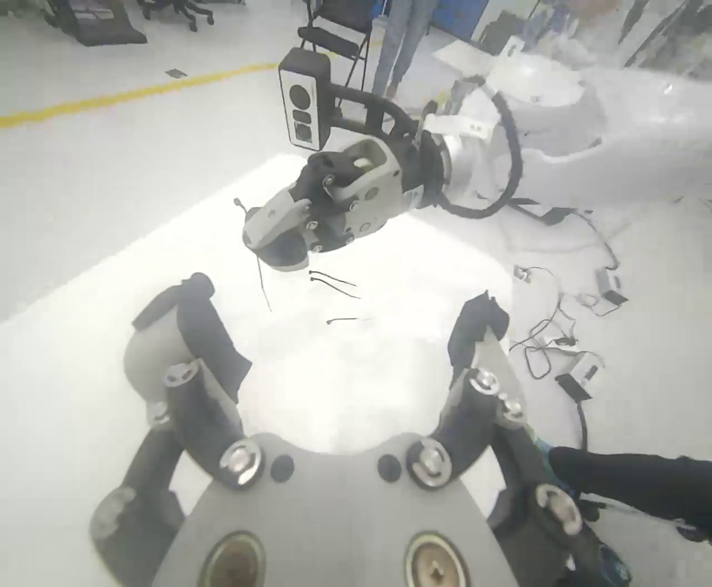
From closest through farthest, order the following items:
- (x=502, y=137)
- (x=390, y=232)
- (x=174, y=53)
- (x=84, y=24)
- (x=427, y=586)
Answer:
(x=427, y=586) < (x=502, y=137) < (x=390, y=232) < (x=84, y=24) < (x=174, y=53)

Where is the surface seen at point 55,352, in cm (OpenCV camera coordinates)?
(-31.4, 6.7, 27.1)

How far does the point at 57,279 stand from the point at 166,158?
83.0 cm

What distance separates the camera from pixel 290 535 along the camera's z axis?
0.160 ft

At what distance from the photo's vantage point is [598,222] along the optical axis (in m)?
2.38

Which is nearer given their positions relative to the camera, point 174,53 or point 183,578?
point 183,578

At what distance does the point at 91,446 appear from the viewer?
0.785ft

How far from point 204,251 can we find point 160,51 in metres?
2.81

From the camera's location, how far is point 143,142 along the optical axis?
1.41 m

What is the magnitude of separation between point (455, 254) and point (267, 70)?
2.87 meters

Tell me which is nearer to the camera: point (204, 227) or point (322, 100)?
point (322, 100)

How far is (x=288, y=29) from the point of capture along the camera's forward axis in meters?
3.18

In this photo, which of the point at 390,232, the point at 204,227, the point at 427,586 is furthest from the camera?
the point at 390,232

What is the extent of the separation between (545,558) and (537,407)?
148.3 centimetres

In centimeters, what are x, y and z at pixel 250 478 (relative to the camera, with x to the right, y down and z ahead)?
(-2.1, 4.2, 5.5)

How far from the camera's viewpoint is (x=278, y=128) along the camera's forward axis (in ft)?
6.07

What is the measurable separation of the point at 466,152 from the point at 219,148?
178.5 cm

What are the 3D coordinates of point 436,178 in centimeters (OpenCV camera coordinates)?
(7.4, -8.9, 19.6)

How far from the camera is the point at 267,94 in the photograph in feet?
6.84

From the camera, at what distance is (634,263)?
2102 millimetres

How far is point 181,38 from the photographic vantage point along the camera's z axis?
2266mm

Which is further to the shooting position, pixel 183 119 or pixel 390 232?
pixel 183 119

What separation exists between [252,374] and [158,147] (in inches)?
67.57
